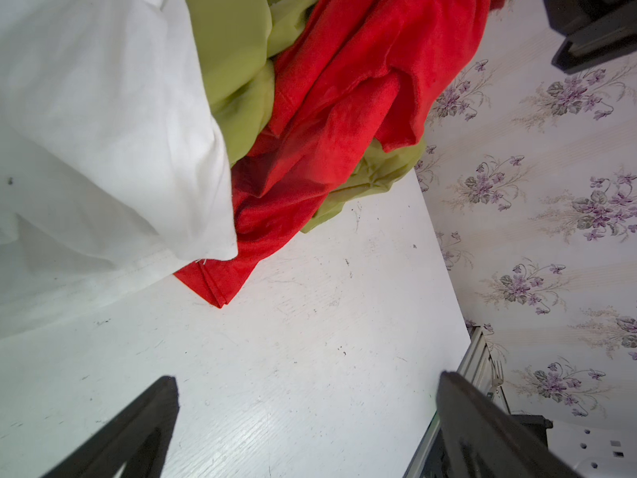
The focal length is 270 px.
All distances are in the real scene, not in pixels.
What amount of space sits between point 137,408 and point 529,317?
31.02 inches

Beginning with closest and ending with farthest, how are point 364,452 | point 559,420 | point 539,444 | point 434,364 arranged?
point 539,444, point 364,452, point 434,364, point 559,420

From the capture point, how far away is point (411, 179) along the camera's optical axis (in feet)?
2.028

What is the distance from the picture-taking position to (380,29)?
164mm

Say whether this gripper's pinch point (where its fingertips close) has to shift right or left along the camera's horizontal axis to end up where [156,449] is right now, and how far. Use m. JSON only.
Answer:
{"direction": "left", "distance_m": 0.046}

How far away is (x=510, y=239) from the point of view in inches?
24.83

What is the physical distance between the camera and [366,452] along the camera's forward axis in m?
0.326

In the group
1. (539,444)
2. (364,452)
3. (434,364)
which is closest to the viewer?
(539,444)

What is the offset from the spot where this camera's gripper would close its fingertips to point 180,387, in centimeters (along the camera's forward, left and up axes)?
(10.9, 10.2, -5.7)

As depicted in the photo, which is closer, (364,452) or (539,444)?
(539,444)

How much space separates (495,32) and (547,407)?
0.797 metres

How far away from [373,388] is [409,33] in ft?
1.190

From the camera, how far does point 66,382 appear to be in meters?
0.161

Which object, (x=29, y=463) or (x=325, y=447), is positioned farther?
(x=325, y=447)

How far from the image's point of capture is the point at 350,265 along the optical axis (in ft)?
1.276

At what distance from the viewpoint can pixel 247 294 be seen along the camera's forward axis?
26.1 cm

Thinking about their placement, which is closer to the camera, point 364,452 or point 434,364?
point 364,452

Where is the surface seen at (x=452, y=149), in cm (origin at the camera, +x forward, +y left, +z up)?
(66.8, -32.9, 20.6)

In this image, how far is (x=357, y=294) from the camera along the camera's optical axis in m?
0.384

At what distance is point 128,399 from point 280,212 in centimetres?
16.2

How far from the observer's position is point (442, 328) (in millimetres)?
550

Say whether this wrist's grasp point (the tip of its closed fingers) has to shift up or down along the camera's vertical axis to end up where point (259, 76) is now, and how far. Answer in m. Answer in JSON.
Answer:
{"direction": "up", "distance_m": 0.146}

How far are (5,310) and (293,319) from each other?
216mm

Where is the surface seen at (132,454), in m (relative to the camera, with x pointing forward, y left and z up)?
(0.071, 0.050, -0.054)

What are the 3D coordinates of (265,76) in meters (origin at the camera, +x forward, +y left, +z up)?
(0.171, 0.035, 0.098)

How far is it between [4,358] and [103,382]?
51 millimetres

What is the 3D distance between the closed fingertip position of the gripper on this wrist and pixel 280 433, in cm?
20.3
